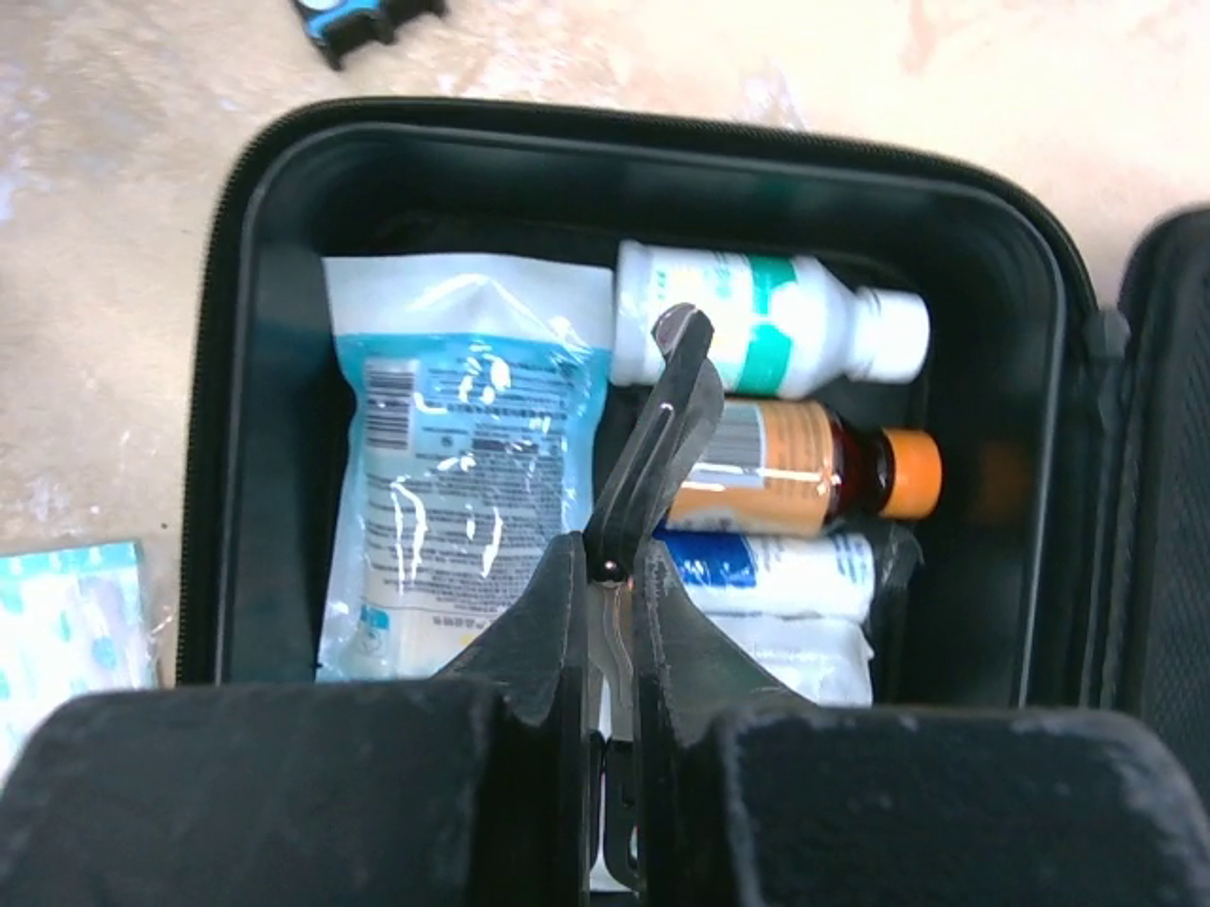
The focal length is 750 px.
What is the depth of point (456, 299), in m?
0.244
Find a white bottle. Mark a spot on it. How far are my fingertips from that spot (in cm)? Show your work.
Where the fingertips would meet: at (613, 555), depth ≈ 14.9 cm
White bottle: at (791, 329), depth ≈ 22.3 cm
Ahead = object depth - fingertip depth = 22.3 - 14.9 = 7.4 cm
Right of the fingertips ≈ 5.3 cm
Down from the fingertips ≈ -5.9 cm
Distance = √(ahead² + right² + down²) = √(7.4² + 5.3² + (-5.9)²) = 10.8 cm
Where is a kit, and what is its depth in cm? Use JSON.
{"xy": [1055, 586], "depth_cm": 19.9}
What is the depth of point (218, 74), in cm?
26.2
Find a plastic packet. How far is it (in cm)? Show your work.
Location: (473, 358)
Edges: (348, 465), (590, 470)
Apparent span = √((590 - 348)² + (470 - 465)²) = 242 px
True span ≈ 8.1 cm
Distance = focal length · true span / apparent span = 750 · 8.1 / 242 = 25.1 cm
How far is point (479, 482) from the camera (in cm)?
24.4
